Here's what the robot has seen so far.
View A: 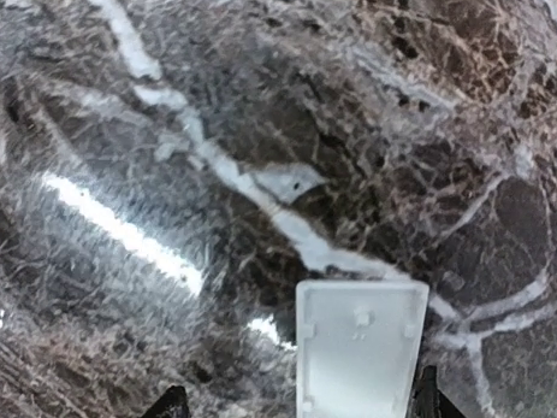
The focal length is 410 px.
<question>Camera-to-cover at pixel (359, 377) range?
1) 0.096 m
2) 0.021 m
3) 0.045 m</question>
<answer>1</answer>
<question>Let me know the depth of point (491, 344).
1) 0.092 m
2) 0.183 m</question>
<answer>1</answer>
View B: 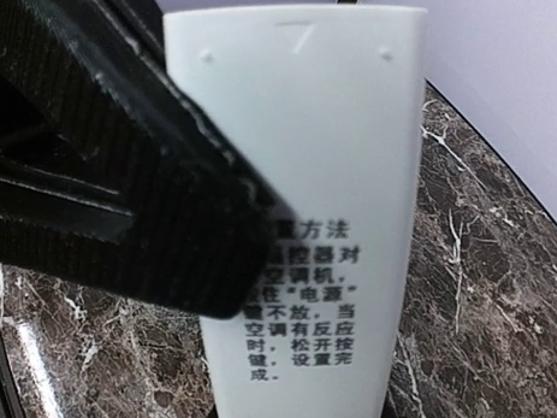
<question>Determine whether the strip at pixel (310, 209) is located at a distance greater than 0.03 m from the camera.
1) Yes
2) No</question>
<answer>1</answer>
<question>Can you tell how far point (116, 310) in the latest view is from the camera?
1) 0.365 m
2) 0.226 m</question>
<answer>1</answer>
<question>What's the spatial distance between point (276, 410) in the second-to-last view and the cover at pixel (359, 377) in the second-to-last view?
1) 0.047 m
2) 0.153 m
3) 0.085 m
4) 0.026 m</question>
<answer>4</answer>
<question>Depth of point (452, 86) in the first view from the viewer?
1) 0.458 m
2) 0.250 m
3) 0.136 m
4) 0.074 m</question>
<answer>4</answer>
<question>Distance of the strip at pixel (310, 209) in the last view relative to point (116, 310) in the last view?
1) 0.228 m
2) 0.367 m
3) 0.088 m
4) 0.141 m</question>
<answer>2</answer>
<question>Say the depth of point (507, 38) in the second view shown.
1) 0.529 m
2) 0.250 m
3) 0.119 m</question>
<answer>1</answer>
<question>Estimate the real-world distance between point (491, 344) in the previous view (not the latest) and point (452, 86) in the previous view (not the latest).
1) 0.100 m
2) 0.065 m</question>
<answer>2</answer>
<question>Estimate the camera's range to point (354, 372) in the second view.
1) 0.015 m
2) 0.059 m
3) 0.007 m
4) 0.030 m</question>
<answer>2</answer>
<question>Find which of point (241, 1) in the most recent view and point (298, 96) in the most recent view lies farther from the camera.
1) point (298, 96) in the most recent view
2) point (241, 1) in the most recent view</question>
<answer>2</answer>
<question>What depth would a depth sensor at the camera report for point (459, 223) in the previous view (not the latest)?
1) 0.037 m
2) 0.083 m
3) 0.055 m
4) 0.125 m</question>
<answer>2</answer>
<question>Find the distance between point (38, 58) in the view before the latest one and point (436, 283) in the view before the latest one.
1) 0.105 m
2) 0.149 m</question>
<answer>1</answer>
